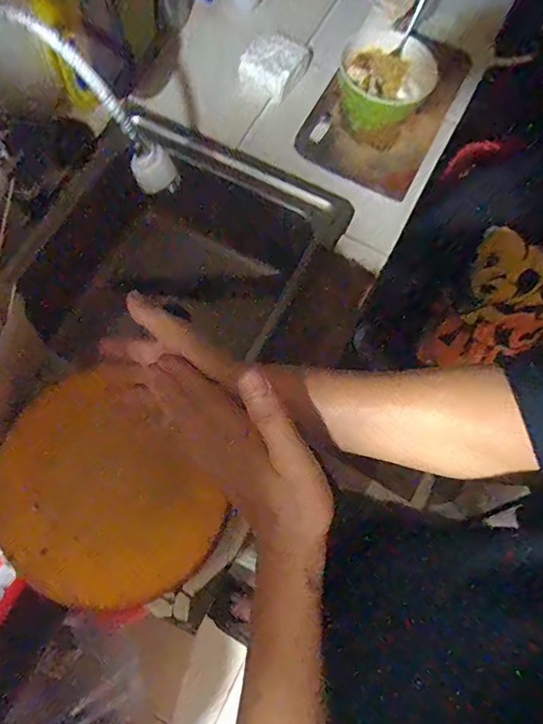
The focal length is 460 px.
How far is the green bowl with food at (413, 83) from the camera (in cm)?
73.6
